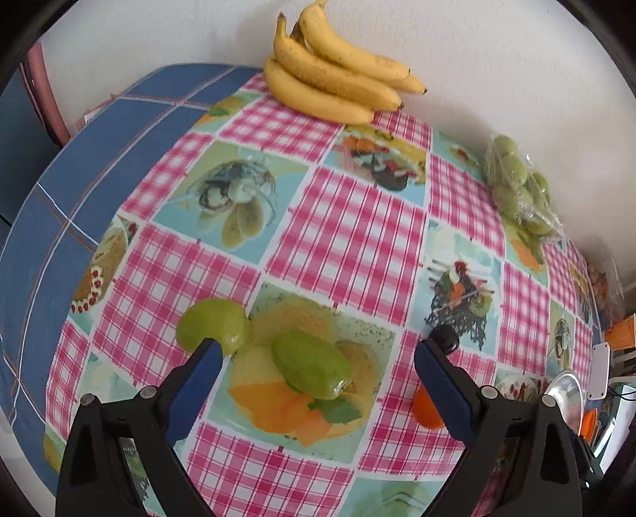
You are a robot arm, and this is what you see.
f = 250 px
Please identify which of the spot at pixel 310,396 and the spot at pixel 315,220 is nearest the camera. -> the spot at pixel 310,396
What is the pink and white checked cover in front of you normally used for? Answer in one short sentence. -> It is normally used to protect and decorate a table.
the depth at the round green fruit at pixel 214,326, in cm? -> 13.7 centimetres
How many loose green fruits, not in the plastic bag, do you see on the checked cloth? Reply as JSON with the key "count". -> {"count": 2}
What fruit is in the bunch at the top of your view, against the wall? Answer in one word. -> Bananas
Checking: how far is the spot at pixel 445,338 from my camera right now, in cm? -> 17.3 centimetres
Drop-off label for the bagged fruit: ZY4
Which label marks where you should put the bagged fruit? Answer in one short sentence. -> The bagged fruit should go to ZY4.
